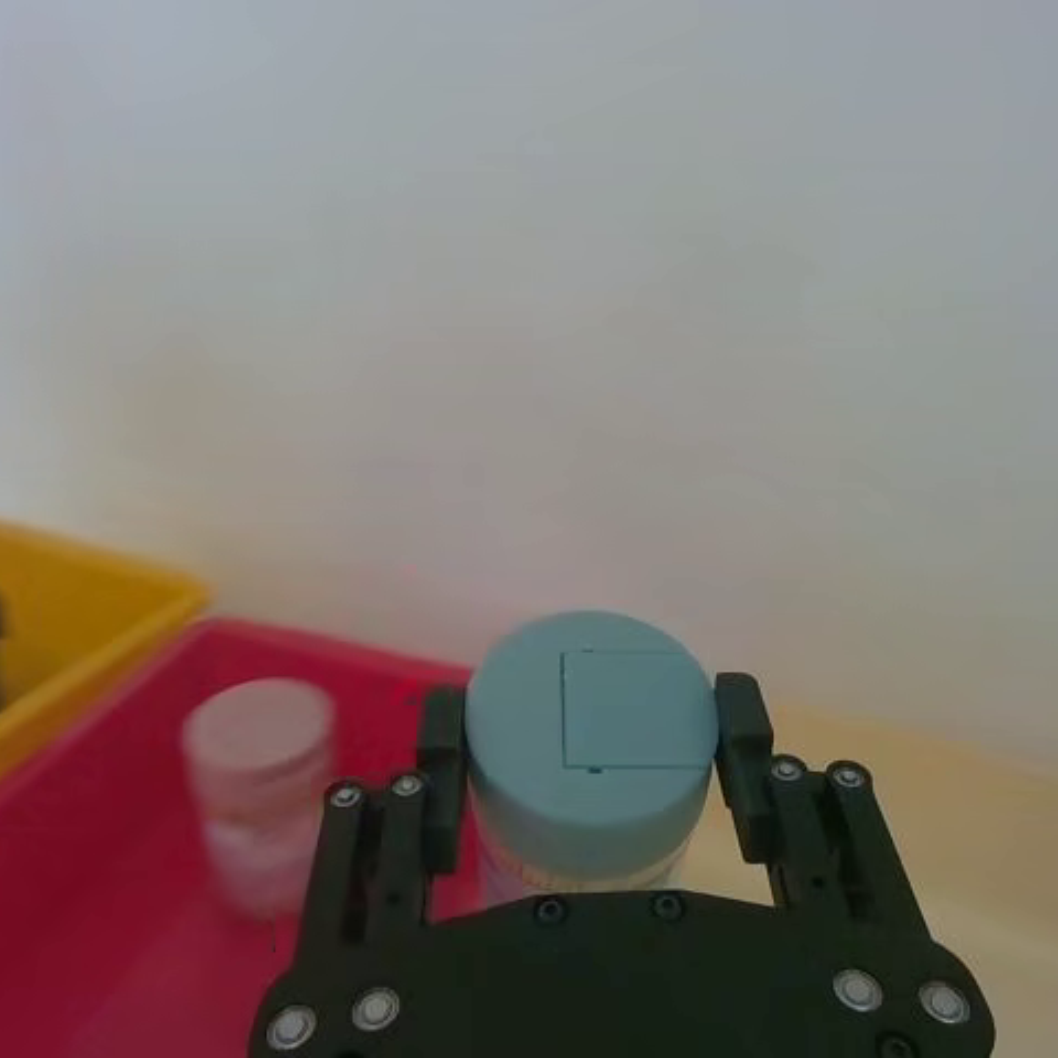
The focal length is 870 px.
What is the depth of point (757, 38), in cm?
30.7
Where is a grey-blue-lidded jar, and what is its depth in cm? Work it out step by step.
Location: (589, 710)
Opposite edges: (472, 764), (715, 739)
Span in pixels = √((715 − 472)² + (764 − 739)²) = 244 px
Real span ≈ 4.4 cm
Depth = focal length × real span ÷ span in pixels = 870 × 4.4 ÷ 244 = 15.7 cm
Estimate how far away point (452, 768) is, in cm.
15.2
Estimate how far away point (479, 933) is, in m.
0.109
